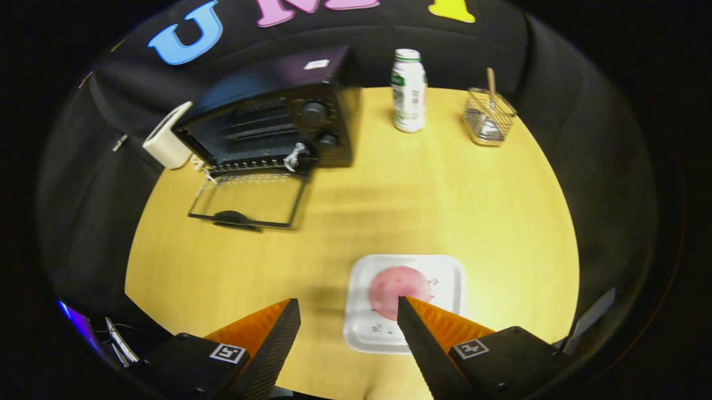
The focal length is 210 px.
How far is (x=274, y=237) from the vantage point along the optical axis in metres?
0.34

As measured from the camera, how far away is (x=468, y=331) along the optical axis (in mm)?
79

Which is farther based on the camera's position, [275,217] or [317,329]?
[275,217]

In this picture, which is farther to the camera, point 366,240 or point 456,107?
point 456,107

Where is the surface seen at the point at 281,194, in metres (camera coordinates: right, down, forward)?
(-0.138, -0.012, 0.379)

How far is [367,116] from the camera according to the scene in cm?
47.2

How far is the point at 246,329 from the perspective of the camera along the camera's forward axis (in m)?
0.08

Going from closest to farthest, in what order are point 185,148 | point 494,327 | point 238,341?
point 238,341, point 494,327, point 185,148

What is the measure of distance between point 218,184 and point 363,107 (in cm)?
41.7

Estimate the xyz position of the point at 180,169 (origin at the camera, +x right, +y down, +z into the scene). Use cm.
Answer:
(-58.3, -13.2, 52.5)

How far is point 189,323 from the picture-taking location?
0.26 metres

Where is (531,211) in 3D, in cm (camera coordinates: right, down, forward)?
(29.0, 1.3, 26.1)

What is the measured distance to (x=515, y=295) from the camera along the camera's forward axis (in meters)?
0.21

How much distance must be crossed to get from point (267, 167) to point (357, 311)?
320 mm

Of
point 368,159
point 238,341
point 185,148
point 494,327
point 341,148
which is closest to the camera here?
point 238,341

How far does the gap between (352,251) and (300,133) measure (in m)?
0.22

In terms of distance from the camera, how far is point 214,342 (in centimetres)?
5.9

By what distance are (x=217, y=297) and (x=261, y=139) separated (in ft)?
1.24

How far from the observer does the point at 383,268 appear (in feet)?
0.92

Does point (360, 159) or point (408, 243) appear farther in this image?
point (360, 159)

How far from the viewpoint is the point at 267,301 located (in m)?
0.28

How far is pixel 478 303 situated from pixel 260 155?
46.1 centimetres

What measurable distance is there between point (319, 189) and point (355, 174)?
7.3 centimetres
